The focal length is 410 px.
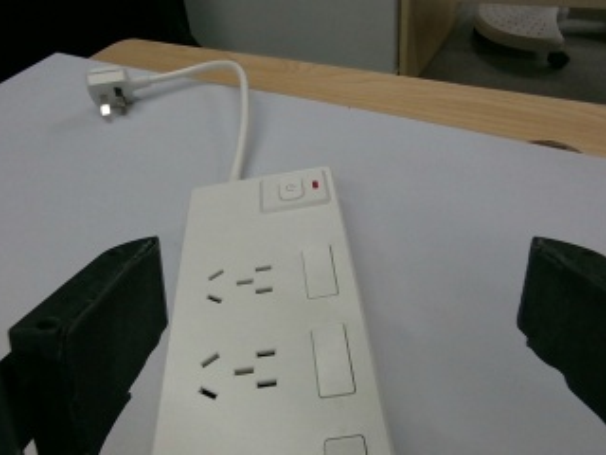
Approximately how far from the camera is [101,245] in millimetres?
259

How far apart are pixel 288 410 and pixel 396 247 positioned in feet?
0.358

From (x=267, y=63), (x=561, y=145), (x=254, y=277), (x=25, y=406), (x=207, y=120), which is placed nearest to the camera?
(x=25, y=406)

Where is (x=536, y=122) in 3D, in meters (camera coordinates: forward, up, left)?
(0.314, 0.081, -0.180)

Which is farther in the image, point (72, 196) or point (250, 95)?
point (250, 95)

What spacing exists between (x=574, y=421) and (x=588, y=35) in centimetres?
192.8

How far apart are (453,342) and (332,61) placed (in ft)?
4.847

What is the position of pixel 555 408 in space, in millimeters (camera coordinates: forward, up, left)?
(159, -70, -98)

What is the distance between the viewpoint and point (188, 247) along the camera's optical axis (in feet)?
0.700

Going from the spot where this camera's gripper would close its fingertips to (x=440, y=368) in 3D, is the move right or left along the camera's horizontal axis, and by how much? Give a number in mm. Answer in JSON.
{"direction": "right", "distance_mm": 50}

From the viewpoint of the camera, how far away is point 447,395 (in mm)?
168

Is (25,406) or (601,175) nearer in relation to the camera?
(25,406)

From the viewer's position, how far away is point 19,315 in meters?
0.229

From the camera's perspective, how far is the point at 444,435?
0.518 feet

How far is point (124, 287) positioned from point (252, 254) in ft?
0.418

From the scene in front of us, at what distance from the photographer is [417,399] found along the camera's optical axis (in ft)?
0.553

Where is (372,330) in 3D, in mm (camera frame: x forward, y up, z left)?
(193, -48, -32)

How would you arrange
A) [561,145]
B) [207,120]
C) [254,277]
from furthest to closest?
[207,120]
[561,145]
[254,277]

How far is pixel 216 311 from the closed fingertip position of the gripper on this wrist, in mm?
91

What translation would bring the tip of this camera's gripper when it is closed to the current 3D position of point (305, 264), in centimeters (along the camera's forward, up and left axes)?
(8.1, -1.1, 0.8)

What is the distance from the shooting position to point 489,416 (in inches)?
6.31

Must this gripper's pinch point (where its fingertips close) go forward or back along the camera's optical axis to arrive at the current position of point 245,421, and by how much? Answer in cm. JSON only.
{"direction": "forward", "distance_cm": 3.6}

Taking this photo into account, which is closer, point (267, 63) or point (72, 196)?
point (72, 196)

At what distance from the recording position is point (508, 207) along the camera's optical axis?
233 millimetres

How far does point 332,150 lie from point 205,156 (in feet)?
0.315

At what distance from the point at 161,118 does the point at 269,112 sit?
0.321 ft

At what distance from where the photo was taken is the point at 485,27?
154.9cm
